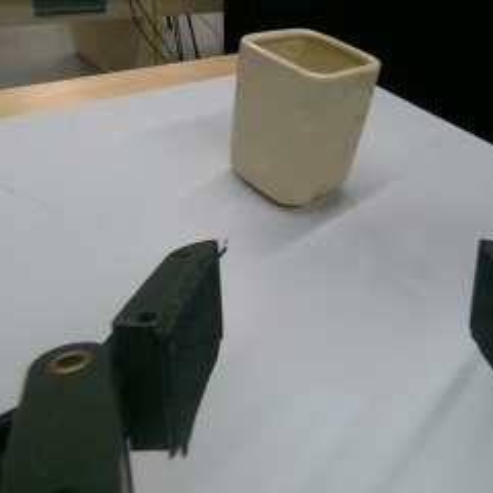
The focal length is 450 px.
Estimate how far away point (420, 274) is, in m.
0.320
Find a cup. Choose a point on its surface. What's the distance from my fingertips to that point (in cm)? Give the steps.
Where the fingertips would meet: at (340, 276), depth ≈ 11.4 cm
Cup: at (305, 114), depth ≈ 29.0 cm
Ahead = object depth − fingertip depth = 29.0 − 11.4 = 17.6 cm
Right of the fingertips ≈ -0.8 cm
Down from the fingertips ≈ -9.4 cm
Straight-line distance = √(ahead² + right² + down²) = √(17.6² + (-0.8)² + (-9.4)²) = 20.0 cm
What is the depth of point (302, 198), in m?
0.339
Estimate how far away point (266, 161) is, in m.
0.330
